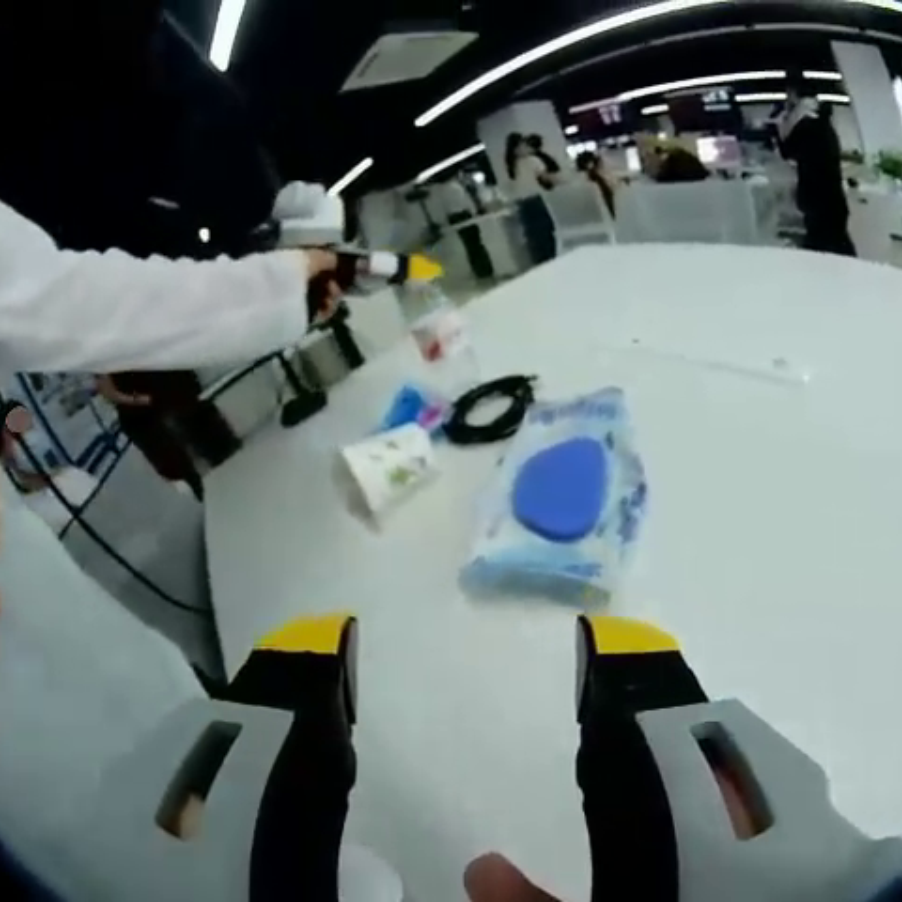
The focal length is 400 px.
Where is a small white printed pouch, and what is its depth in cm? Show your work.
Pixel: (391, 465)
Edge pixels: (351, 486), (435, 458)
Apparent size = sqrt((435 - 351)^2 + (486 - 458)^2) = 89 px
Physical size: about 8.6 cm
Distance = focal length * physical size / apparent size = 400 * 8.6 / 89 = 38.7 cm
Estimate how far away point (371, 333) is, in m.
2.110
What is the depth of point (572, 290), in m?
0.734
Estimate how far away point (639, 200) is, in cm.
90.1
